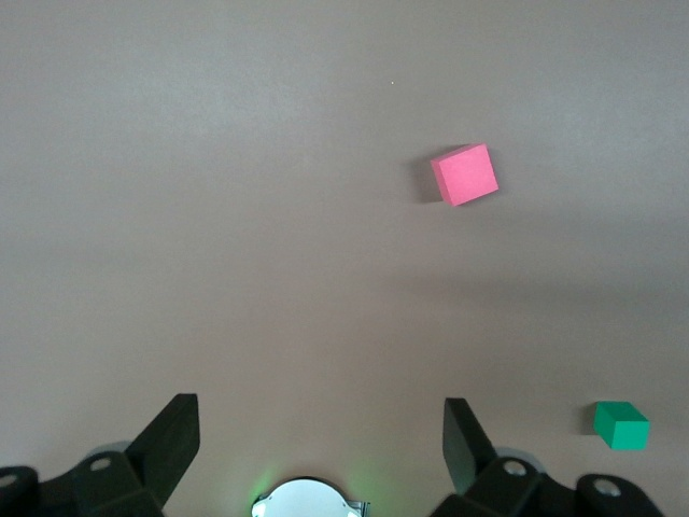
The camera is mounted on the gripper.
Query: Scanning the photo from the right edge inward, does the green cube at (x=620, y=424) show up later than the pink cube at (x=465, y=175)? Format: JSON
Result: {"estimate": "no"}
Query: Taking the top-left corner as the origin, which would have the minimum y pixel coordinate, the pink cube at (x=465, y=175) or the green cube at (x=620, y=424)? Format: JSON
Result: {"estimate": "the pink cube"}
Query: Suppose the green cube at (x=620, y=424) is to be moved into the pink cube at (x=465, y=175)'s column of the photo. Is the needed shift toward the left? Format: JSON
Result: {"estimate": "yes"}
